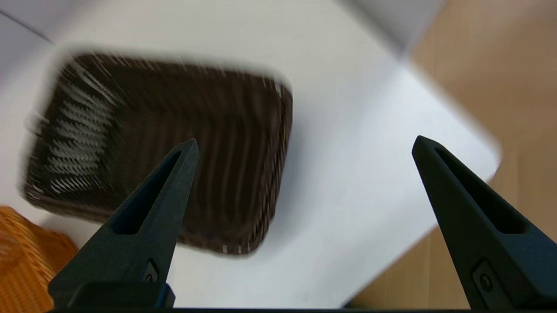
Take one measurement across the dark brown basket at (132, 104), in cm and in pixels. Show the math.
Actual span ≈ 29.2 cm
Edges: (41, 119), (281, 172)
Apparent span = √((281 − 41)² + (172 − 119)²) = 246 px
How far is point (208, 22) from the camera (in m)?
0.442
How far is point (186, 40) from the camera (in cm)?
44.0
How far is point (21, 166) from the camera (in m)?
0.435
